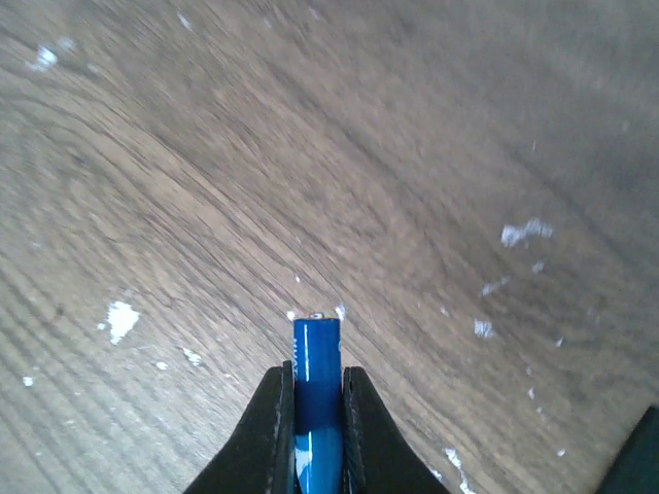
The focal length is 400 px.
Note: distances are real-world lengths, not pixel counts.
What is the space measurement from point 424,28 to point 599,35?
81 mm

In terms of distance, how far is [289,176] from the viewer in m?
0.199

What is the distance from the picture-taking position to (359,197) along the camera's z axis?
0.192 meters

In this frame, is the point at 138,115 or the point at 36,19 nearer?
the point at 138,115

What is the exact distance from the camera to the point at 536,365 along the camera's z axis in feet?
0.556

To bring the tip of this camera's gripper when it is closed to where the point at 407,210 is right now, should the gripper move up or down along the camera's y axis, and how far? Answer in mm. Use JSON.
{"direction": "up", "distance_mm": 51}

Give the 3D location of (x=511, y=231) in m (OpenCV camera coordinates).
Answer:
(0.082, -0.007, 0.180)

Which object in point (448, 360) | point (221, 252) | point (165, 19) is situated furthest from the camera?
point (165, 19)

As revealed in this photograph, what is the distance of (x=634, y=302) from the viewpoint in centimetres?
16.8

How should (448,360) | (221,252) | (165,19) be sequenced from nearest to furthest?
1. (448,360)
2. (221,252)
3. (165,19)

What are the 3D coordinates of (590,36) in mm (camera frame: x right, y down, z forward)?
(124, -99, 187)

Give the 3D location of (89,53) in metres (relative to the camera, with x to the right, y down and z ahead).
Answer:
(-0.137, -0.112, 0.229)

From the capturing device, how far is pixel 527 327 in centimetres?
17.2

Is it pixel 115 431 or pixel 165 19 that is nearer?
pixel 115 431

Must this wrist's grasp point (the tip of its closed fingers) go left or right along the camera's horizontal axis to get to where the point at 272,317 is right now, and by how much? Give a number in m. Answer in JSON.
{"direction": "left", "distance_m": 0.028}

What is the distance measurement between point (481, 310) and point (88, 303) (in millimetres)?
193

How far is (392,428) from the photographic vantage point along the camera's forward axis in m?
0.064

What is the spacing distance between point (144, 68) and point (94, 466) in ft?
0.682

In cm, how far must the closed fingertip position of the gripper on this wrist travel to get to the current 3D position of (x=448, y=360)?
9.6

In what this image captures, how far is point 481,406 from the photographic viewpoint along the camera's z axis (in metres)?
0.170

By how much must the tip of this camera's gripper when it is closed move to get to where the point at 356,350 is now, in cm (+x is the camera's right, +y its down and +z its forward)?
(1.2, 1.2, 8.7)

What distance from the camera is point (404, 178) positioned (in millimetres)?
190

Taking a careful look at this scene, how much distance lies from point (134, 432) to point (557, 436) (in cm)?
19.0

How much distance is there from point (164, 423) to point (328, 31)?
0.213 metres

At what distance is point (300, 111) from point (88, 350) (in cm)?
16.2

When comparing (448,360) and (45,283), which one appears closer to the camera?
(448,360)

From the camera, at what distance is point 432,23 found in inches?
7.89
